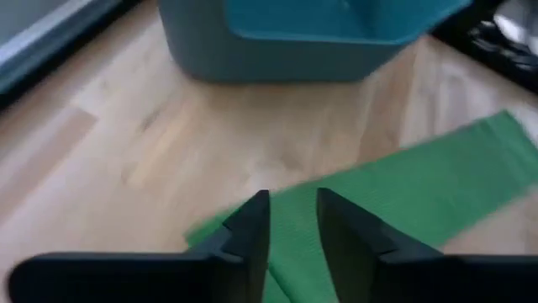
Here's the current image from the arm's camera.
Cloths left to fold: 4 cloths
fingertips—the spot near (x=403, y=194) distance in centimeters? -> 20.6
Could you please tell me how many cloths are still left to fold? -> 4 cloths
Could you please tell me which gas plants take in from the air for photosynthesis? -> Carbon dioxide
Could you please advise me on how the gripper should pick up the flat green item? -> Pinch it gently by an edge or a raised fold and lift it slowly.
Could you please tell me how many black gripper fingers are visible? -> There are two black gripper fingers visible.
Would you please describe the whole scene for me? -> A black gripper is positioned over a flat green piece that looks like cloth, lying on a light wooden surface. A blue-teal open container sits beyond it, with blurry dark objects near the upper corners.
